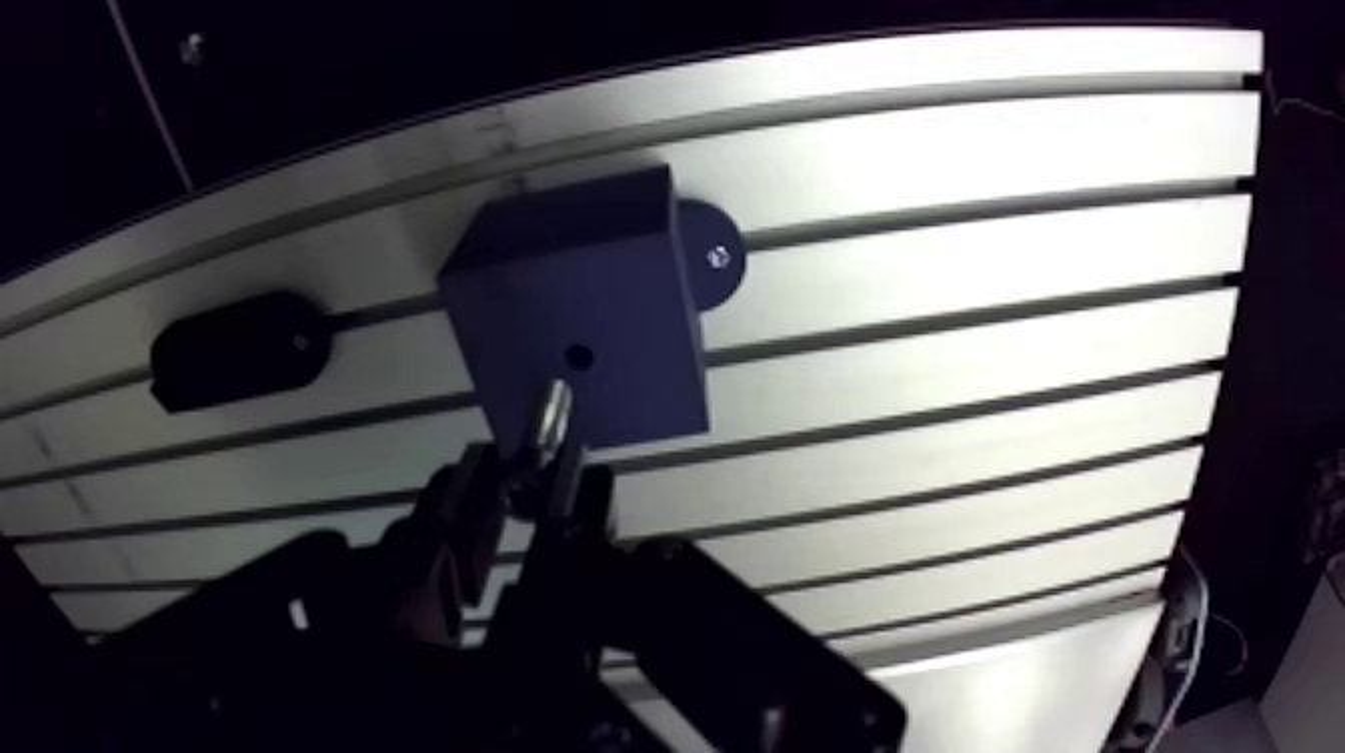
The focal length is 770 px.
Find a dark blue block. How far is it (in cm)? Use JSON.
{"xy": [563, 275], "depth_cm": 23.0}
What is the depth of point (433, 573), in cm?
12.6
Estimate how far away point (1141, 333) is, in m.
0.317
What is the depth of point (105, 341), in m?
0.318
